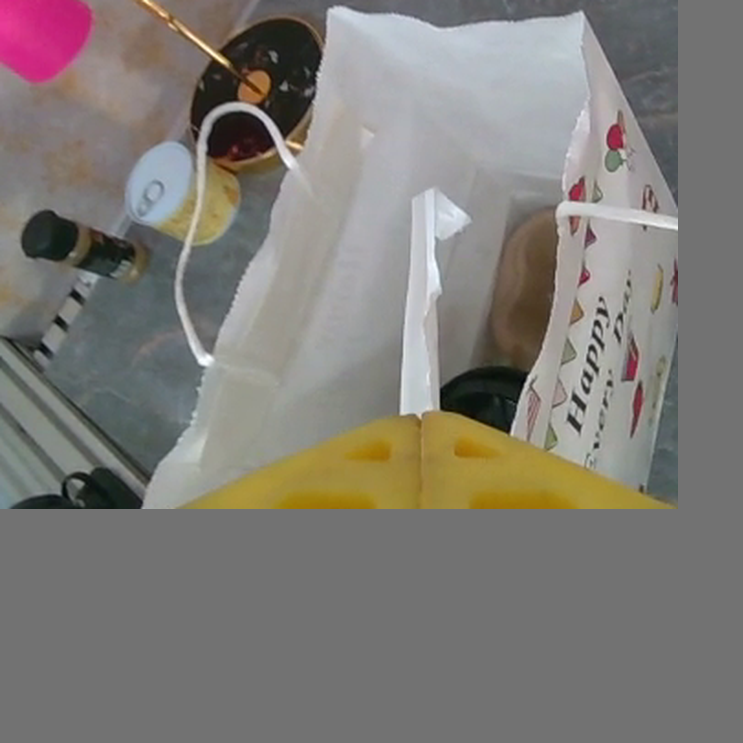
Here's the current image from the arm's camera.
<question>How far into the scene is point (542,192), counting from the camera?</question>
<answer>0.441 meters</answer>
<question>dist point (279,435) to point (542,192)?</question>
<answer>0.226 meters</answer>
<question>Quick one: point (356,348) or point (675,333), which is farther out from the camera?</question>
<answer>point (675,333)</answer>
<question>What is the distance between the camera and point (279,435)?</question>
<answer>0.323 meters</answer>
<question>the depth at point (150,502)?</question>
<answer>0.265 meters</answer>
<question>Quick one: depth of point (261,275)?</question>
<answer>0.281 meters</answer>
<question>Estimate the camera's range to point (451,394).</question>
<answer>0.358 meters</answer>
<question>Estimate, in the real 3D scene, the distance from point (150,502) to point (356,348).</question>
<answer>0.124 meters</answer>
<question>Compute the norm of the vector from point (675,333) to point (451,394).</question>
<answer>0.166 meters</answer>
